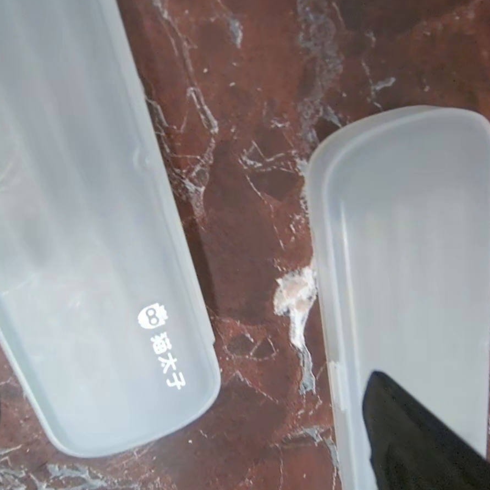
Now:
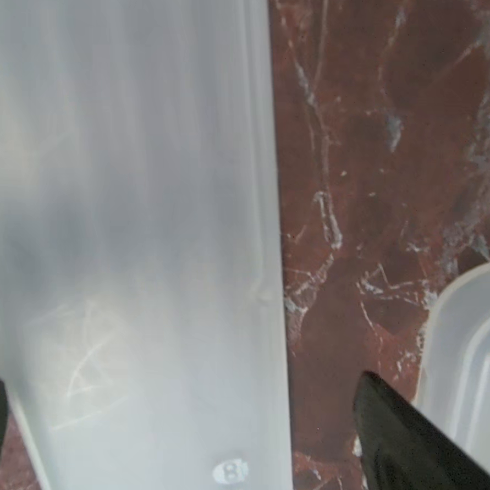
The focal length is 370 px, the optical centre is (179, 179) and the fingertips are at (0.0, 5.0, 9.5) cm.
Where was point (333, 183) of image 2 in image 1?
[199, 79]
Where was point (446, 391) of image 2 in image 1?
[323, 239]
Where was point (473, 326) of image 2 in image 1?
[323, 175]
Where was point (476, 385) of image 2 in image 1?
[340, 227]
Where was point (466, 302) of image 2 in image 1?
[321, 159]
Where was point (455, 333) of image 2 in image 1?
[318, 184]
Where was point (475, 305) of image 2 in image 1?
[325, 159]
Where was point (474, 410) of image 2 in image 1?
[344, 250]
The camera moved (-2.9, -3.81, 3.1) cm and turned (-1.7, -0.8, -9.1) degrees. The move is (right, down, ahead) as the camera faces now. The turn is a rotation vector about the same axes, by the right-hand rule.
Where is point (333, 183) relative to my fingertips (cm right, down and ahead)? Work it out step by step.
Match in image 1: (199, 79)
Lens distortion: small
With the camera's turn undone = (199, 79) rotated by (1.7, 0.8, 9.1) degrees = (221, 72)
Disparity in x = 221 - 333 = -112 px
Pixels from centre = 221 - 179 = 42 px
Depth = (focal length * move right - pixels from centre * move ahead) / disparity = (370 * (-2.9) - 42 * 3.1) / (-112) = (-1073 - 130.2) / (-112) = -1203.2 / (-112) = 10.7 cm
Right of the camera = (x - centre x) * depth / focal length = (333 - 179) * 10.7 / 370 = 4.5 cm
Down from the camera = (y - centre y) * depth / focal length = (183 - 179) * 10.7 / 370 = 0.1 cm
Offset = (right, down, depth) - fingertips = (4.5, 0.1, 10.7) - (0.0, 5.0, 9.5) = (4.5, -4.9, 1.2) cm
Would the fingertips close on that exact spot? no
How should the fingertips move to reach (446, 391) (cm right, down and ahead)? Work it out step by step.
Match in image 1: (323, 239)
Lens distortion: small
With the camera's turn undone = (323, 239) rotated by (1.7, 0.8, 9.1) degrees = (318, 251)
Disparity in y = 251 - 391 = -140 px
Pixels from centre = 251 - 179 = 72 px
Depth = (focal length * move down - pixels from centre * move ahead) / disparity = (370 * (-3.81) - 72 * 3.1) / (-140) = (-1409.7 - 223.2) / (-140) = -1632.9 / (-140) = 11.7 cm
Right of the camera ≈ 8.5 cm
Down from the camera ≈ 6.4 cm
Offset = (right, down, depth) - fingertips = (8.5, 6.4, 11.7) - (0.0, 5.0, 9.5) = (8.5, 1.4, 2.2) cm
Would the fingertips close on that exact spot? no
